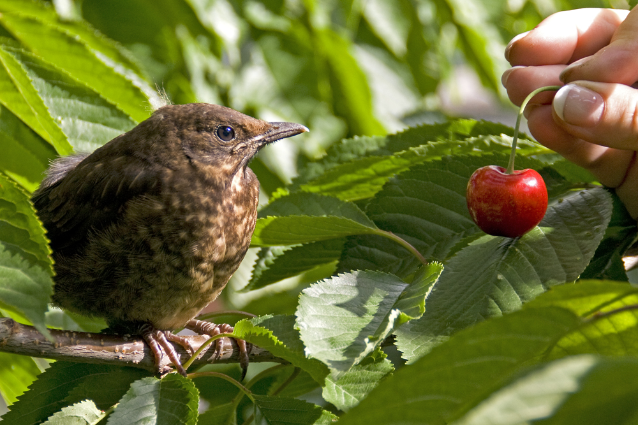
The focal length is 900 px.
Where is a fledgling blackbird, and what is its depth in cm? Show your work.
Location: (156, 220)
Edge pixels: (83, 313), (238, 113)
Apparent size = sqrt((238 - 83)^2 + (313 - 113)^2) = 253 px
Actual size ≈ 8.4 cm
Distance = focal length * actual size / apparent size = 900 * 8.4 / 253 = 29.9 cm
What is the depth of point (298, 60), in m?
0.40
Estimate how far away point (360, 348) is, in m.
0.21
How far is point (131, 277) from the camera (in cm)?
28.9
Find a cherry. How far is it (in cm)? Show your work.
Location: (508, 194)
Edge pixels: (497, 236), (536, 89)
Apparent size = sqrt((536 - 497)^2 + (236 - 89)^2) = 152 px
Actual size ≈ 4.0 cm
Distance = focal length * actual size / apparent size = 900 * 4.0 / 152 = 23.7 cm
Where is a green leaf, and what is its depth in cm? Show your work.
Location: (397, 162)
Edge pixels: (293, 187), (536, 147)
Apparent size = sqrt((536 - 293)^2 + (187 - 147)^2) = 246 px
Actual size ≈ 7.5 cm
Distance = focal length * actual size / apparent size = 900 * 7.5 / 246 = 27.4 cm
